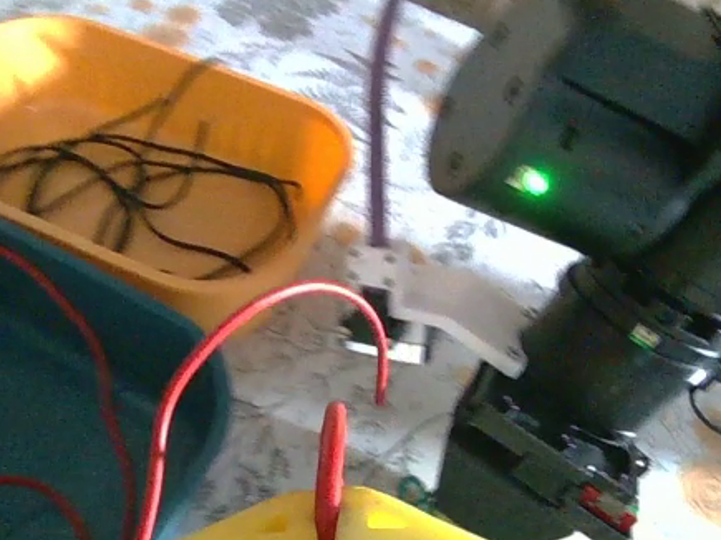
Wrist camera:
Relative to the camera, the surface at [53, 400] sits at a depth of 12 in.
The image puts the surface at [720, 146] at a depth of 7 in.
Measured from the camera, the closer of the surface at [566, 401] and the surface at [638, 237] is the surface at [638, 237].
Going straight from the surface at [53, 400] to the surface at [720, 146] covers 11 in.
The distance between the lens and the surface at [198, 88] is 16 in.
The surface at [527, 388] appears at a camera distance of 9 in.
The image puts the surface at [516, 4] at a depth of 7 in.
